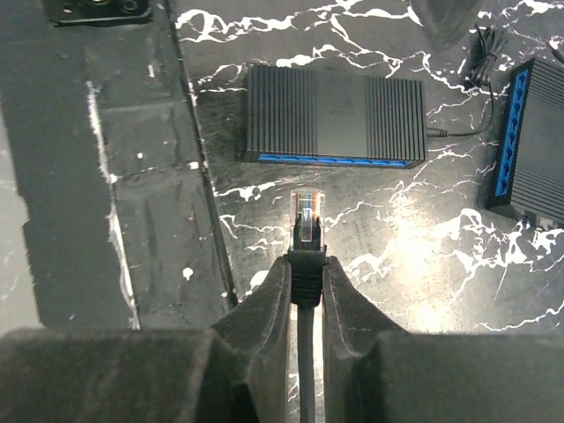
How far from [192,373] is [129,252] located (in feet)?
0.837

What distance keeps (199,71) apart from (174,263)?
0.143 metres

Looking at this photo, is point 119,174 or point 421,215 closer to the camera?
point 119,174

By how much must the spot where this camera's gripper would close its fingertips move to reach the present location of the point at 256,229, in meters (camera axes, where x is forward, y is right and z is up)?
(0.137, -0.022, 0.006)

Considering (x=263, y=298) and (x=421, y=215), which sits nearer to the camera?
(x=263, y=298)

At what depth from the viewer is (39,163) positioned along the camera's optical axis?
10.53 inches

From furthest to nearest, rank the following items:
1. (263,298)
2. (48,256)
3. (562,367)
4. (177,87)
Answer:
(177,87) → (48,256) → (263,298) → (562,367)

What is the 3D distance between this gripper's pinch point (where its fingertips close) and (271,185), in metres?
0.149

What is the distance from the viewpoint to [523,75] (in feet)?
1.076

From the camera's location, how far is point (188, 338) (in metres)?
0.036

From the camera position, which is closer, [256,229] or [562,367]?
[562,367]

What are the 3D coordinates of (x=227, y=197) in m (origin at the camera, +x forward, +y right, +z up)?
(0.286, -0.039, 0.010)

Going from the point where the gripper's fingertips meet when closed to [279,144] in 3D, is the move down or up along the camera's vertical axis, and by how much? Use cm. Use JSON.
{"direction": "up", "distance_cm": 6.6}

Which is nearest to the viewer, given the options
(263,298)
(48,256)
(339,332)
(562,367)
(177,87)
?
(562,367)

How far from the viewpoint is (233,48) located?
0.987ft

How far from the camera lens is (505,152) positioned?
1.045ft

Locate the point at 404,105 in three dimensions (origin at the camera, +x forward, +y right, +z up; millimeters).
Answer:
(290, 95, 82)

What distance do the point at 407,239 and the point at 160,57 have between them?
0.237m

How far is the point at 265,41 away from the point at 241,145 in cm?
8.9

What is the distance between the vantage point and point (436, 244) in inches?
12.14

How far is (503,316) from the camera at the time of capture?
310mm

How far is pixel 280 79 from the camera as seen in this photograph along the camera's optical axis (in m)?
0.277

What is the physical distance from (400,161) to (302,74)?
0.326 feet

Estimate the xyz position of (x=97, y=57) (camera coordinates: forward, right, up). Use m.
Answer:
(0.284, -0.132, 0.110)

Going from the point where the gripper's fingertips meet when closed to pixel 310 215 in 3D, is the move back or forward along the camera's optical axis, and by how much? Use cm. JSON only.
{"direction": "back", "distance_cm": 2.0}

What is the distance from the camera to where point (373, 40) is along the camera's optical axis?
0.322m

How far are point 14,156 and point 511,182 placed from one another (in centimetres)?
36.7
